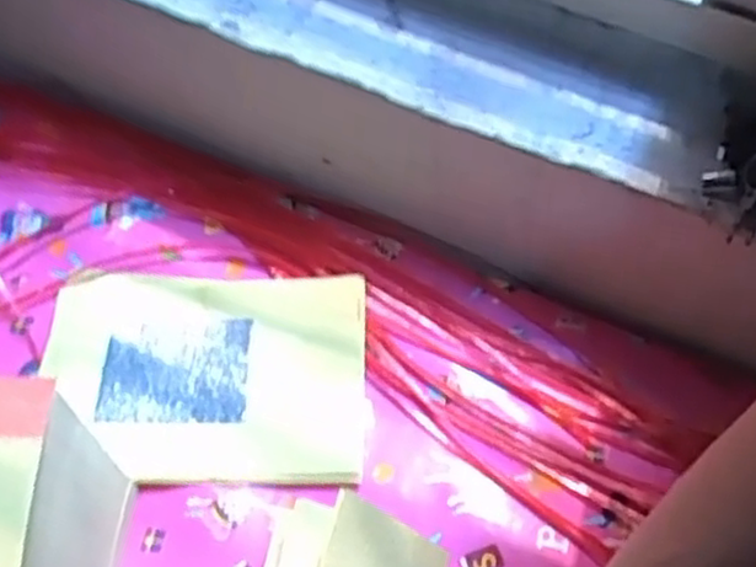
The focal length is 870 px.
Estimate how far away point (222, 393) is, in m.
0.639
